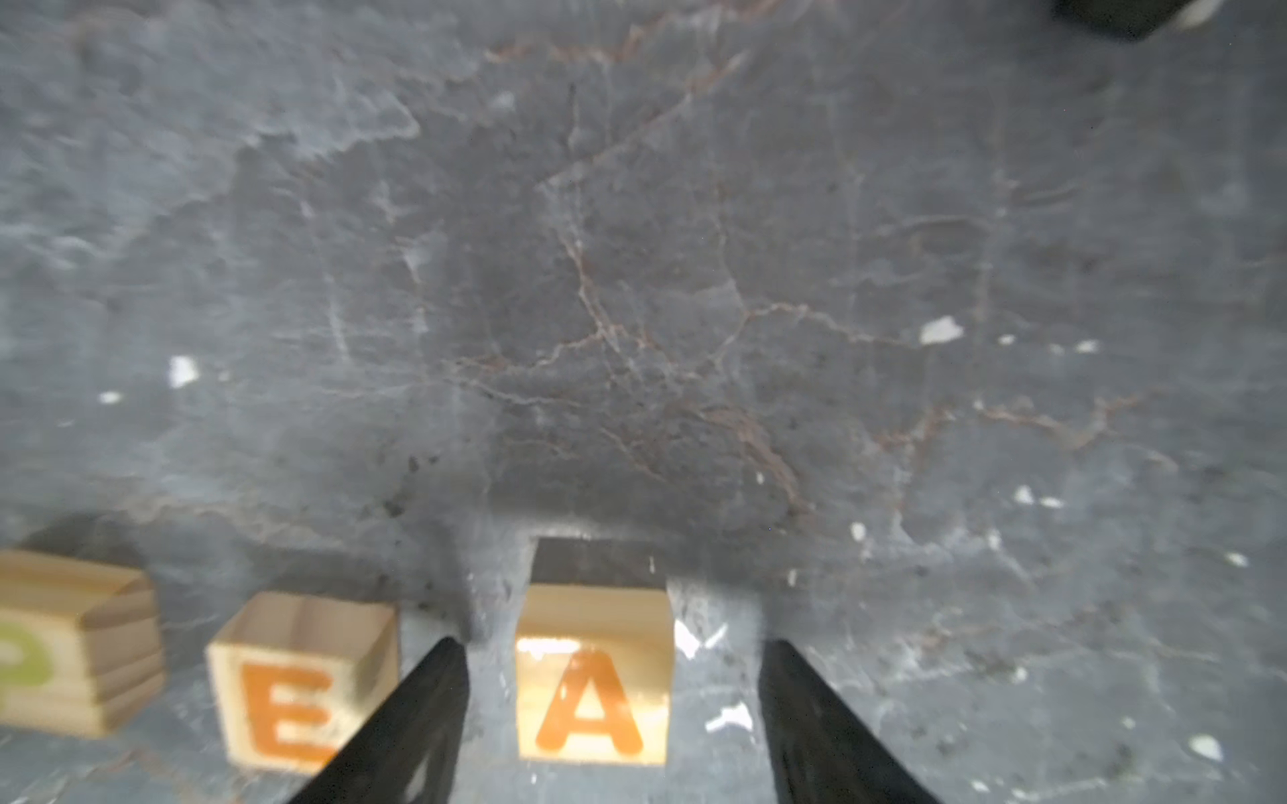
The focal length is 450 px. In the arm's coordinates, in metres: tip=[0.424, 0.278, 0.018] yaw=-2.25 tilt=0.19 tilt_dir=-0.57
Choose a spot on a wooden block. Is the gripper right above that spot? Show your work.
Wooden block: at (596, 624)
Going straight down, the gripper lands at: (622, 659)
Error right in the picture ~ -0.005 m
Error up in the picture ~ 0.013 m
Picture right, in the arm's axes = (cos(yaw), sin(yaw)) = (cos(-2.25), sin(-2.25)) = (-0.628, -0.778)
Picture up, in the arm's axes = (-sin(yaw), cos(yaw)) = (0.778, -0.628)
Move = error right * picture right + error up * picture up = -0.005 * (-0.628, -0.778) + 0.013 * (0.778, -0.628) = (0.013, -0.004) m
Goal = tip + move = (0.424, 0.278) + (0.013, -0.004) = (0.437, 0.274) m
Length of the move = sqrt(0.013**2 + (-0.004)**2) = 0.014 m
Lined up (within 0.02 m)? 0.014 < 0.02, so yes
